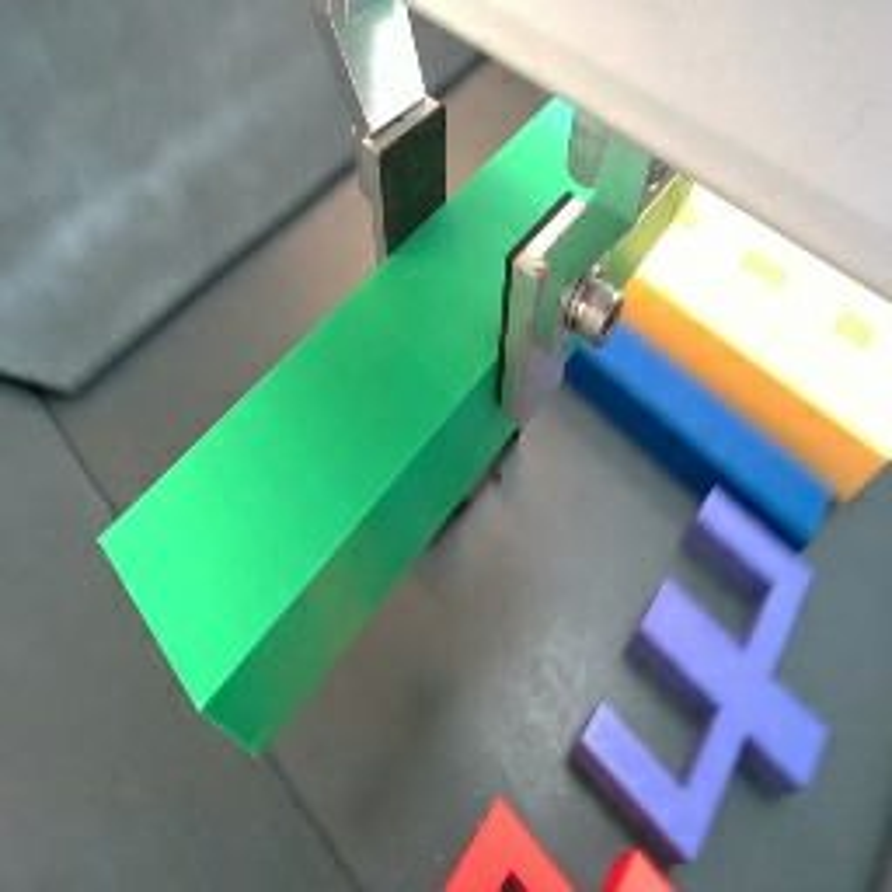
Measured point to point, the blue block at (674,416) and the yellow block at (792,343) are 94 millimetres apart.
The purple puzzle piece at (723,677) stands 30 millimetres high.
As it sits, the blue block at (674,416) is 37 millimetres tall.
